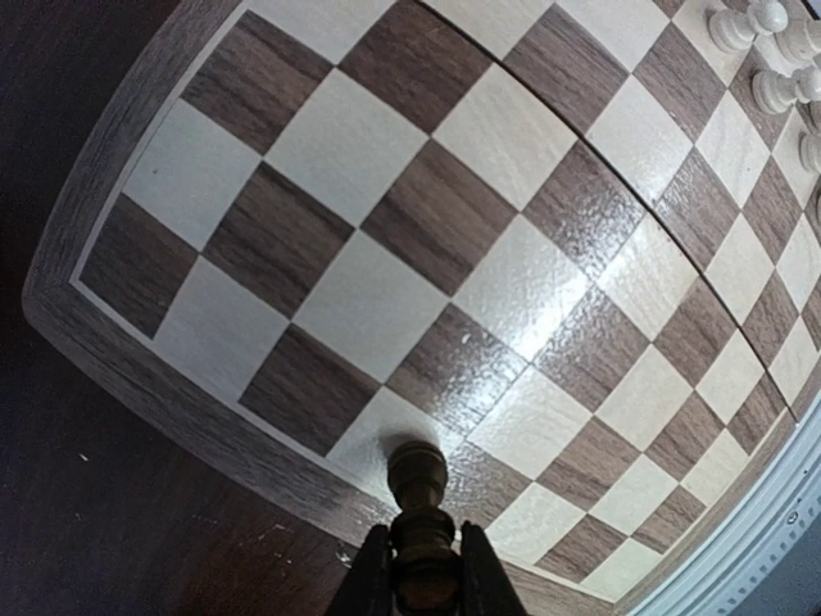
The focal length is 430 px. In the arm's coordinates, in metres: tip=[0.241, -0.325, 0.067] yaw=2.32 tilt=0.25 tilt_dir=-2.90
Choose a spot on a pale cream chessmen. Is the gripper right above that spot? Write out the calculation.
Pale cream chessmen: at (734, 31)
Where the gripper would land: (413, 471)
Error right in the image ≈ 0.104 m
Error up in the image ≈ 0.144 m
Image right, in the arm's axes = (cos(yaw), sin(yaw)) = (cos(2.32), sin(2.32)) = (-0.681, 0.732)
Image up, in the arm's axes = (-sin(yaw), cos(yaw)) = (-0.732, -0.681)
Move = error right * image right + error up * image up = 0.104 * (-0.681, 0.732) + 0.144 * (-0.732, -0.681) = (-0.176, -0.022) m
Goal = tip + move = (0.241, -0.325) + (-0.176, -0.022) = (0.065, -0.347) m
Length of the move = sqrt((-0.176)^2 + (-0.022)^2) = 0.177 m
Lined up (within 0.02 m)? 0.177 >= 0.02, so no
